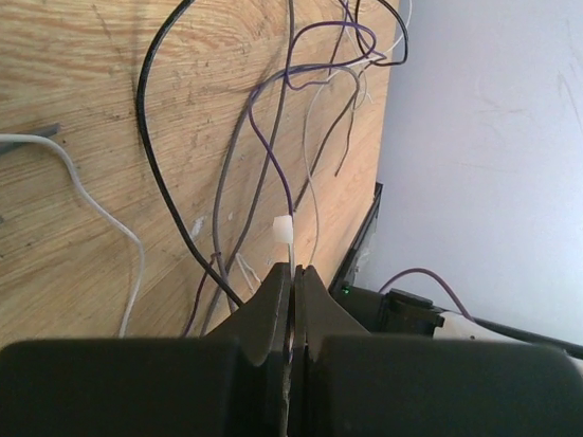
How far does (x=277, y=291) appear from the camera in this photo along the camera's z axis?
11.1 centimetres

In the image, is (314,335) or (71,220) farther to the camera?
(71,220)

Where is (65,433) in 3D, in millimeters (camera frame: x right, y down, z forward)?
(-16, 16, 29)

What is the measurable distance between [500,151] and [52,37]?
27.96 inches

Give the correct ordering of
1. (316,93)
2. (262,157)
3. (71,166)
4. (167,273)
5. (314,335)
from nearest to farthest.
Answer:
(314,335)
(71,166)
(167,273)
(262,157)
(316,93)

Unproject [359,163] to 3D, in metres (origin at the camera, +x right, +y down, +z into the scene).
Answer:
(0.093, -0.075, 0.570)

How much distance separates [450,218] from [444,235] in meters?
0.04

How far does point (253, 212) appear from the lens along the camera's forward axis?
270 millimetres

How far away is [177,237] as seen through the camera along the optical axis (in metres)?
0.20

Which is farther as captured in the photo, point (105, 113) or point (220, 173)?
point (220, 173)

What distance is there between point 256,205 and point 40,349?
24.3 cm

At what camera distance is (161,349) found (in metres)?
0.03

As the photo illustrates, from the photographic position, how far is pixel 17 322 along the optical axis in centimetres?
12.4

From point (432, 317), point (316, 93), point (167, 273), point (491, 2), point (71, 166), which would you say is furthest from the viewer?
point (491, 2)

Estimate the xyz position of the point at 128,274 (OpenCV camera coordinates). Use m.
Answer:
(-0.067, 0.023, 0.168)

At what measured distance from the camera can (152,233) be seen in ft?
0.58

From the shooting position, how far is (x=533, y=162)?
2.220 feet

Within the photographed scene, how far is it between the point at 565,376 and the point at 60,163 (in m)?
0.14

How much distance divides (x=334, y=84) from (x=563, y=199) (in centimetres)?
52.0

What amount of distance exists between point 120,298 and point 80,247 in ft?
0.11

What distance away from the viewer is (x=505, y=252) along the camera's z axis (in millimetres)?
767

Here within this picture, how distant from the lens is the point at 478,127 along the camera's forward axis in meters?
0.68

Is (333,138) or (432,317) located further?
(432,317)
